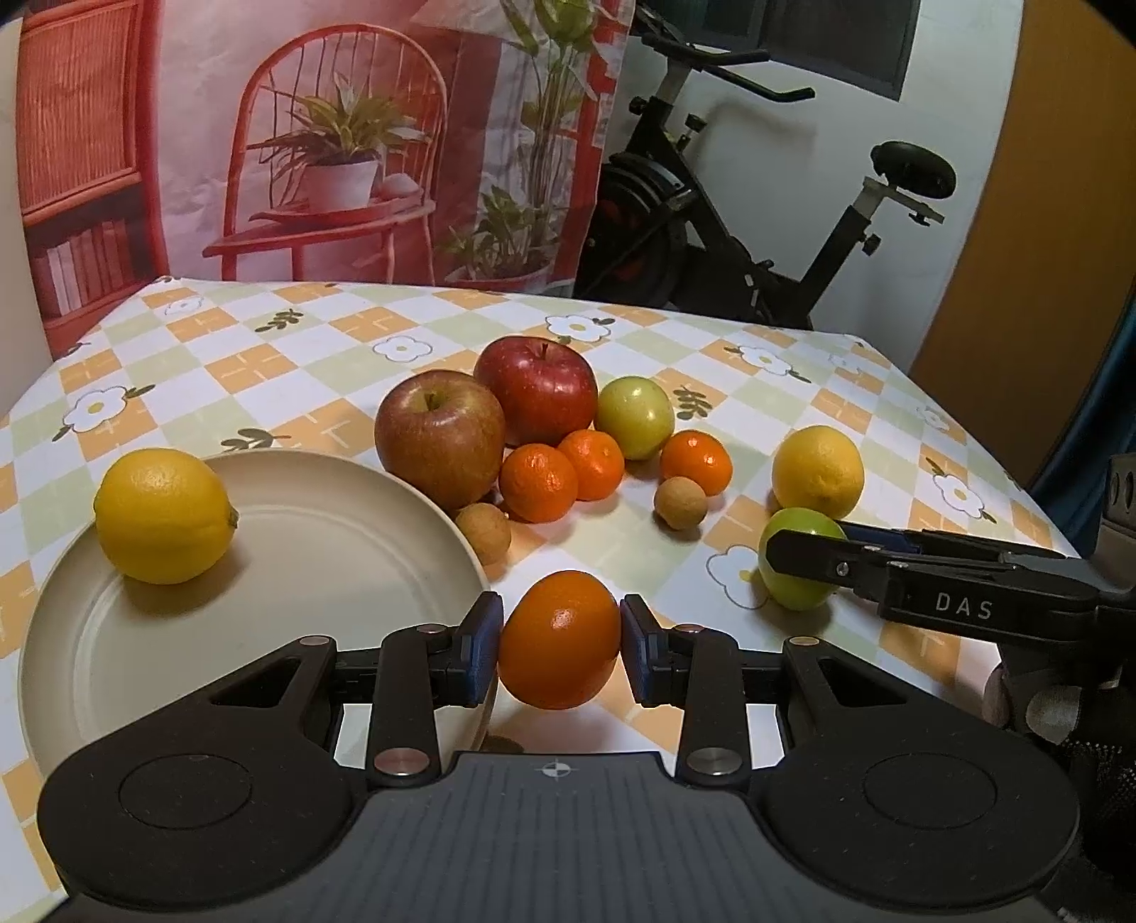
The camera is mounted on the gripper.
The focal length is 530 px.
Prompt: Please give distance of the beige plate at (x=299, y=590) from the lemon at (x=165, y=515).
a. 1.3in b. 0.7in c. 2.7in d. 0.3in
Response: c.

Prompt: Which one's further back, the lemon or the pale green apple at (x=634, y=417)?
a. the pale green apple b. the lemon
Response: a.

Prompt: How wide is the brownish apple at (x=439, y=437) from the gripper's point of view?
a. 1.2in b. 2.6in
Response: b.

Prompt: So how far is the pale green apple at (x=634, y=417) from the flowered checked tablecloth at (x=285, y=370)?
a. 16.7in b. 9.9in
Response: b.

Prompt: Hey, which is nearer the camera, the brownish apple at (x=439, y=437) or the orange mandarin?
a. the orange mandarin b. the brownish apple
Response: a.

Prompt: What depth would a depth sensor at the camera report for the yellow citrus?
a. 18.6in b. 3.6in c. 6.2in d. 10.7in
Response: d.

